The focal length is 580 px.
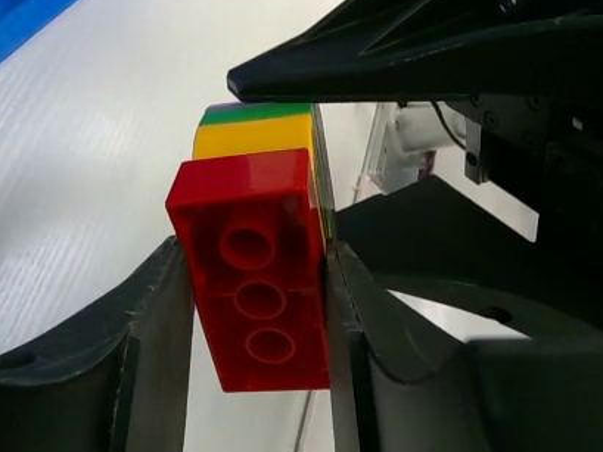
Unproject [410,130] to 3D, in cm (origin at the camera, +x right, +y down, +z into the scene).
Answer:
(11.0, -9.7, 57.9)

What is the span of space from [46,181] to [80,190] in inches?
0.77

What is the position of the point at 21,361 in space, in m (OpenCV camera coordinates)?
(-0.035, 0.017, 0.073)

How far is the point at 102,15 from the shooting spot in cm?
32.0

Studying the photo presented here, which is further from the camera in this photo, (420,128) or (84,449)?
(420,128)

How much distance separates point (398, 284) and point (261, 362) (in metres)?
0.06

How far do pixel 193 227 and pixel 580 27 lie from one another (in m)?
0.10

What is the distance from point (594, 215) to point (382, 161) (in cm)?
40.5

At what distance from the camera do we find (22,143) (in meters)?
0.28

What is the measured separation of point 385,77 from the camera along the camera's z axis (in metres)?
0.15

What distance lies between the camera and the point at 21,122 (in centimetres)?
27.6

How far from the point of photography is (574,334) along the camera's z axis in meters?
0.17

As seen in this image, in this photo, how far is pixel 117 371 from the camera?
0.08 meters

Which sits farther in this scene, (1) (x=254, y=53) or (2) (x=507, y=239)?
(1) (x=254, y=53)

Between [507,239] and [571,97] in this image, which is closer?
[571,97]

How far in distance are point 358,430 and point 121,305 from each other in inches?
1.75

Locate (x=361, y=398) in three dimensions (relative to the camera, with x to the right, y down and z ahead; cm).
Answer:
(0.8, 2.2, 7.7)

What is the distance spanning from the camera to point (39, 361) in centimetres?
7.2

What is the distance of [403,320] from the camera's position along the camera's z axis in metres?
0.09

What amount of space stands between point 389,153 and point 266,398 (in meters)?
0.28

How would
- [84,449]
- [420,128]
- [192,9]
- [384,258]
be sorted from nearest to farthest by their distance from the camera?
1. [84,449]
2. [384,258]
3. [192,9]
4. [420,128]

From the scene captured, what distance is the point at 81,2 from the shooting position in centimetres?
30.9

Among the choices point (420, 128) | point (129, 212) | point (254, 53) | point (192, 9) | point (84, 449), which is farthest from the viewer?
point (420, 128)
